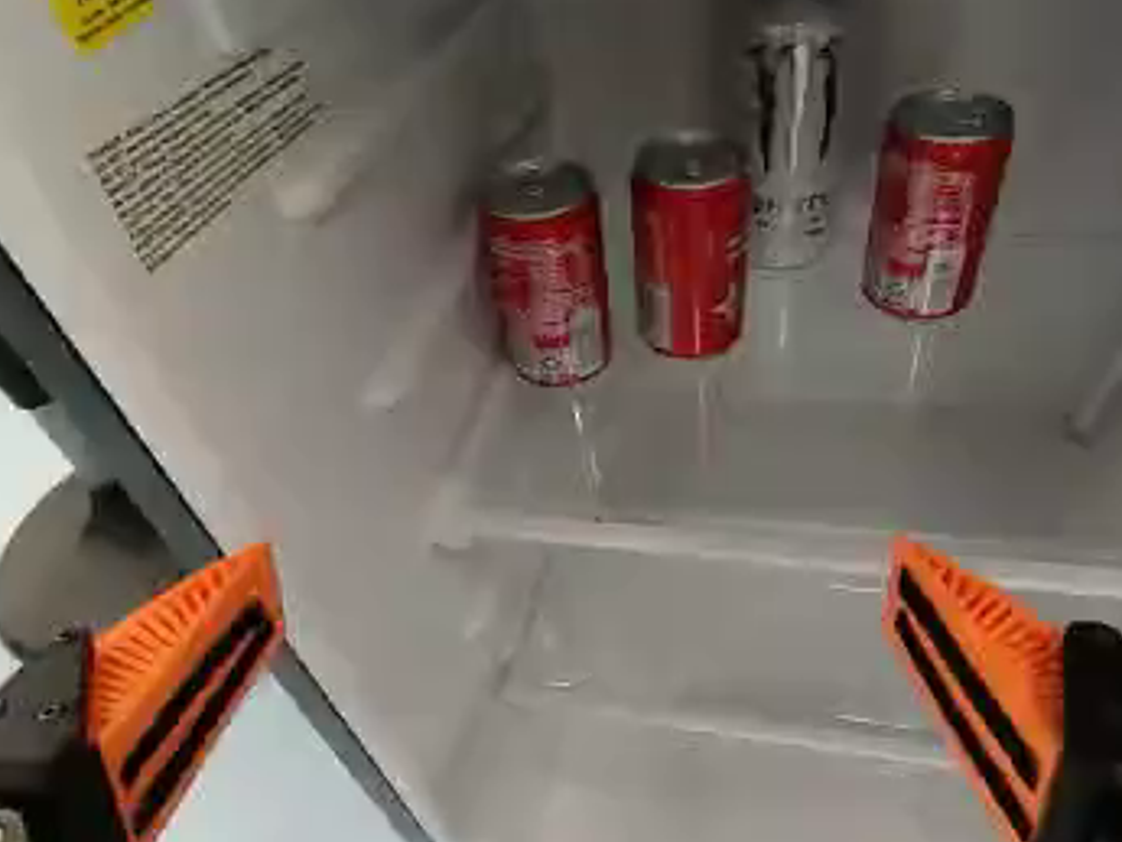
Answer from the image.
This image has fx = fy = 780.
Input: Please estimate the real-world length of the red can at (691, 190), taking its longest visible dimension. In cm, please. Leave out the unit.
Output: 11.1
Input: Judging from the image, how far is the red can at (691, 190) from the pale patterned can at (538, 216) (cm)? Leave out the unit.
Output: 6.9
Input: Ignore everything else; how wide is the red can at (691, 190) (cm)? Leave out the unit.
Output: 5.3
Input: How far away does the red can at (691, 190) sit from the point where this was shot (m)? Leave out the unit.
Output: 0.348
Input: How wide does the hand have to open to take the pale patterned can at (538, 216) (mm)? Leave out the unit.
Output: 56
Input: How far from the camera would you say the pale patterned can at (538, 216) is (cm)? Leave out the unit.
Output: 34.5
